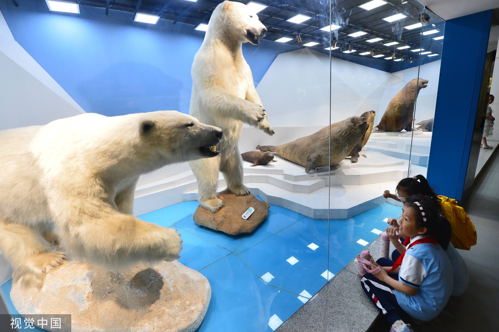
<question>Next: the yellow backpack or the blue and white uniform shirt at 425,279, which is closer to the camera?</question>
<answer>The blue and white uniform shirt.</answer>
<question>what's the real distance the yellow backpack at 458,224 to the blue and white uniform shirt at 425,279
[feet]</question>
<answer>Roughly 1.8 ft.</answer>
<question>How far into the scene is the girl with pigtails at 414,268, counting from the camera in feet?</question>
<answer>Roughly 4.5 ft.</answer>
